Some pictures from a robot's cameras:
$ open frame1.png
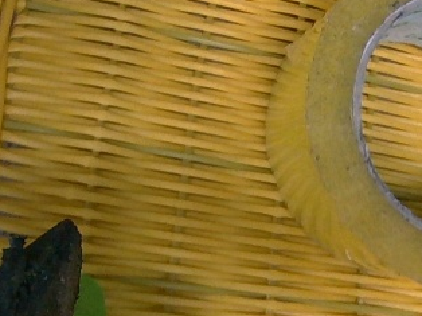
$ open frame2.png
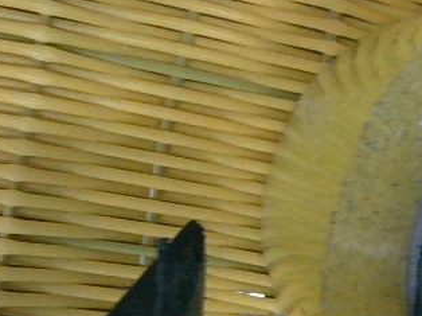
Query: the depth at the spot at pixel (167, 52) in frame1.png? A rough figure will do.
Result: 20 centimeters
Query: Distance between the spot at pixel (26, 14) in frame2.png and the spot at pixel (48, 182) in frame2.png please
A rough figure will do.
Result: 4 centimeters
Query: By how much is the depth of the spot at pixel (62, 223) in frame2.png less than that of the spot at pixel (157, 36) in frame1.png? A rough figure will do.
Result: 7 centimeters
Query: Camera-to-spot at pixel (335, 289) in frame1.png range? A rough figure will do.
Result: 20 centimeters
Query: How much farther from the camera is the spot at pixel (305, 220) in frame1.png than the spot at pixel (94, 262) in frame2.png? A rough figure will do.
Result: 5 centimeters
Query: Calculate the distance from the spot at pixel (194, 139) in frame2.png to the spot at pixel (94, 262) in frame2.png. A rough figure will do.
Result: 4 centimeters
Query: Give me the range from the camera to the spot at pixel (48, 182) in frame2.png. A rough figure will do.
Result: 13 centimeters
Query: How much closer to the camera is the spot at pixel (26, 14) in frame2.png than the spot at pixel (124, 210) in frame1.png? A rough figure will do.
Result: 6 centimeters
